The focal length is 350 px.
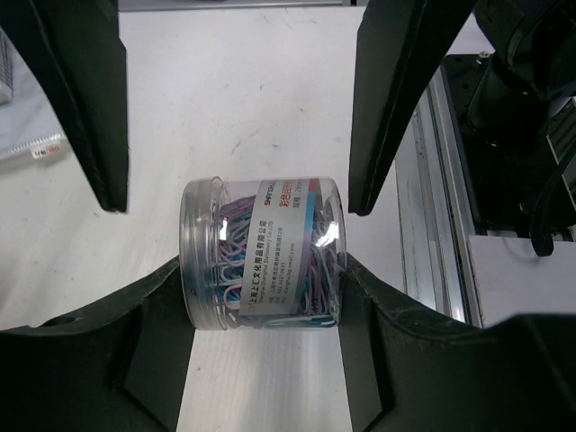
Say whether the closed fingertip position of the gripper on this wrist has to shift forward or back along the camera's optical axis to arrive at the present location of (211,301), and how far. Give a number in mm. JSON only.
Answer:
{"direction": "back", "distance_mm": 28}

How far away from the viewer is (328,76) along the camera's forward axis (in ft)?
1.20

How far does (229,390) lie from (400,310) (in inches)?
6.80

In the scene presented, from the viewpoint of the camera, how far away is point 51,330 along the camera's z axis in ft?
0.21

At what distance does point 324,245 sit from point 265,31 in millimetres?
381

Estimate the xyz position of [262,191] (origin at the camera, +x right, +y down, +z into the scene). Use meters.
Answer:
(-0.007, -0.010, 0.128)

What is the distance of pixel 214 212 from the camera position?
12.5cm

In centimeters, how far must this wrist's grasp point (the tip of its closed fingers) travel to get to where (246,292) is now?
3.2

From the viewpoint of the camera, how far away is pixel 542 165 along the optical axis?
0.28 metres

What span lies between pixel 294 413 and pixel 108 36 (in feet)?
0.69

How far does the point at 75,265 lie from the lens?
274mm

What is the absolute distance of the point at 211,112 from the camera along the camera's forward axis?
13.84 inches

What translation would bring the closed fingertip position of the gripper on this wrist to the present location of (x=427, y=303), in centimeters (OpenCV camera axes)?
(10.6, 4.1, 9.1)

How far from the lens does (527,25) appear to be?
20.1 cm

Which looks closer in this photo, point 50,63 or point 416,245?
point 50,63

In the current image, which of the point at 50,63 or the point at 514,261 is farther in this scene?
the point at 514,261

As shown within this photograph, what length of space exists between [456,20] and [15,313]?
0.32 metres

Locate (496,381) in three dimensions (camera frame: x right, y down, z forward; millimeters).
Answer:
(25, 19, 41)

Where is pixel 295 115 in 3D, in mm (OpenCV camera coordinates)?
(14, -100, 340)

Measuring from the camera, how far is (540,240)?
0.785 feet

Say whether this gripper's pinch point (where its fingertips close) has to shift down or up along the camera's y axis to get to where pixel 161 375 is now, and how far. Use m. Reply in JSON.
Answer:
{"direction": "down", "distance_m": 0.026}

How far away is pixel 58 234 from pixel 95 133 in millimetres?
236

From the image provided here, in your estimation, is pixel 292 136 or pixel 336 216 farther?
pixel 292 136

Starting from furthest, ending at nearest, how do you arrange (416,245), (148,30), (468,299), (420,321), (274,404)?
(148,30)
(416,245)
(468,299)
(274,404)
(420,321)

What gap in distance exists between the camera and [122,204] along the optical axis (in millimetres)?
116

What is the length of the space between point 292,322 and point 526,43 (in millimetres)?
214

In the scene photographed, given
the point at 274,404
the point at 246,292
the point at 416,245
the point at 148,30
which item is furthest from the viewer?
the point at 148,30
